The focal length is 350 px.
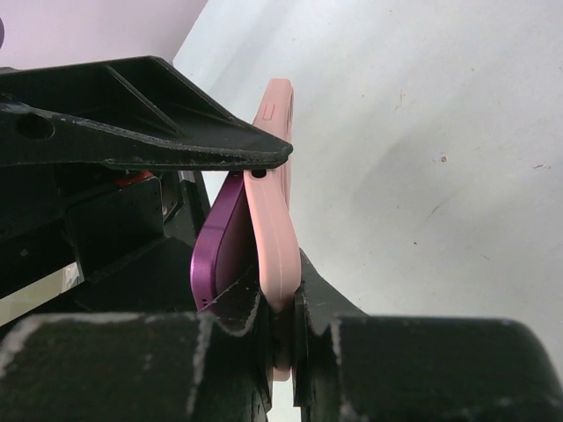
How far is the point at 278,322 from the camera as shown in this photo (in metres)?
0.103

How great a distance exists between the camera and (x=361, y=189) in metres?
0.287

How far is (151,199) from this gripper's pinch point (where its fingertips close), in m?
0.084

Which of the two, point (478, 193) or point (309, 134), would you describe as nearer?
point (478, 193)

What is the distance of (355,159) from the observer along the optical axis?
300 millimetres

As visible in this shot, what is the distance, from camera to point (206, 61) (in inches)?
22.90

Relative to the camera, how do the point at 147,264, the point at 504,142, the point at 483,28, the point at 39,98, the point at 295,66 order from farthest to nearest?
1. the point at 295,66
2. the point at 483,28
3. the point at 504,142
4. the point at 147,264
5. the point at 39,98

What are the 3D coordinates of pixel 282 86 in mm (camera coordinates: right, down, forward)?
(-1, -61, 165)

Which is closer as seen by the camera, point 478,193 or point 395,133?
point 478,193

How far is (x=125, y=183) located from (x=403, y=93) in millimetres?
224

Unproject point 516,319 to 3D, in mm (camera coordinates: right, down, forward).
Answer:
(130, 60, 191)

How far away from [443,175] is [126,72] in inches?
8.08

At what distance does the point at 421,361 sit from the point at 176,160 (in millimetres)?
104

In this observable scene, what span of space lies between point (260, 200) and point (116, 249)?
108 mm

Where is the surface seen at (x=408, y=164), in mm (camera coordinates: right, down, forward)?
(94, -37, 262)

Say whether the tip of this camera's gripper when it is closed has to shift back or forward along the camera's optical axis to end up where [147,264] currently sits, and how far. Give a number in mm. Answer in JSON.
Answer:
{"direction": "forward", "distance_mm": 30}

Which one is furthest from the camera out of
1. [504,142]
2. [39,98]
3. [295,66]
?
[295,66]

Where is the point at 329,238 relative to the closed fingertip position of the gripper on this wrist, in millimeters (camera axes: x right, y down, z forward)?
(39, 6, 151)

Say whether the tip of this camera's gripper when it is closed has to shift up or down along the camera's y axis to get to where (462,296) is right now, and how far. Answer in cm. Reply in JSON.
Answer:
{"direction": "down", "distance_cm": 3.6}

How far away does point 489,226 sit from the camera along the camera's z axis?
0.212 metres

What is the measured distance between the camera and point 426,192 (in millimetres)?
247

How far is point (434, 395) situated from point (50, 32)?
33.26 inches

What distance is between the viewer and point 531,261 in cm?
19.2

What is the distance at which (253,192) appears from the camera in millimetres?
112

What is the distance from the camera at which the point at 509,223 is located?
20.5 cm

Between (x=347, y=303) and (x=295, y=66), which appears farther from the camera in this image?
(x=295, y=66)

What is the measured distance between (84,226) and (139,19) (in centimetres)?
67.5
